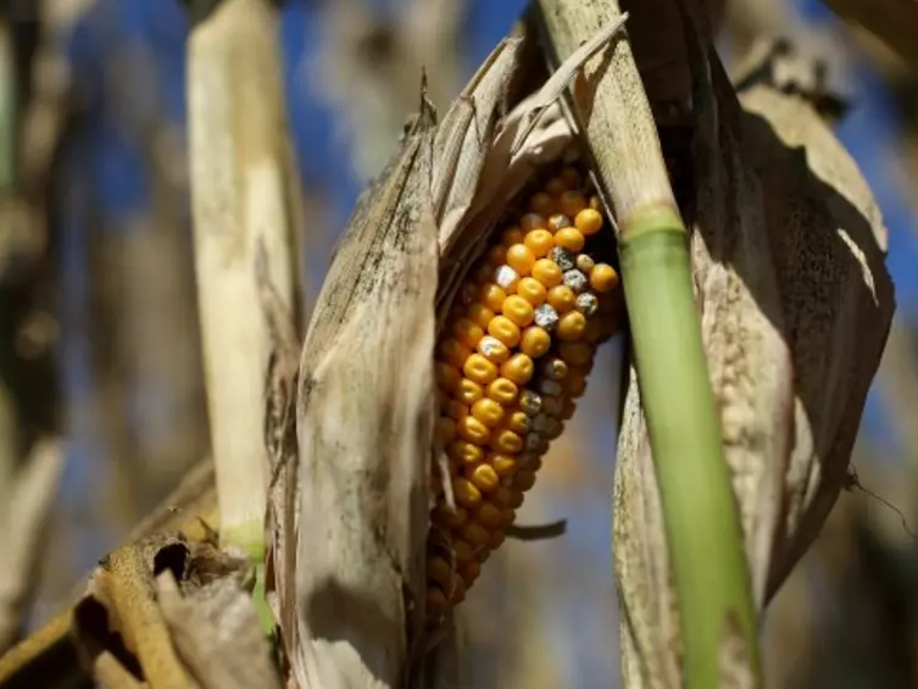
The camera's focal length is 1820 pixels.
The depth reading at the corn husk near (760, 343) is 53.2 cm.
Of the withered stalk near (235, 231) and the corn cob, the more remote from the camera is the withered stalk.
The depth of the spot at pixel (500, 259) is 57.4 cm.
